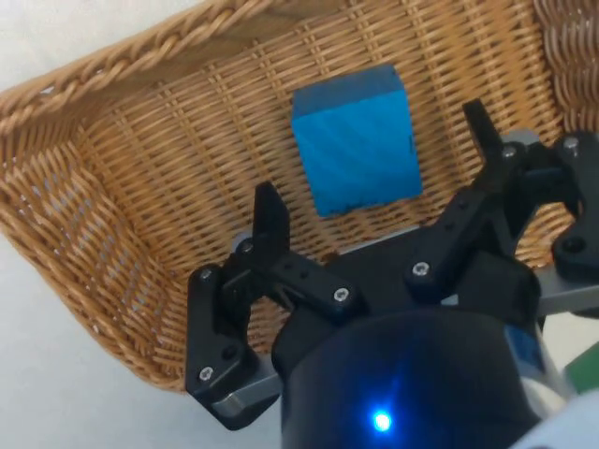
Quick check: width of the blue cube located at (357, 137)?
Answer: 5 centimeters.
When you look at this picture and think about how far things are from the camera, which would you say is nearer, the blue cube located at (357, 137) or the wicker basket located at (112, 187)?
A: the wicker basket
B: the blue cube
Answer: B
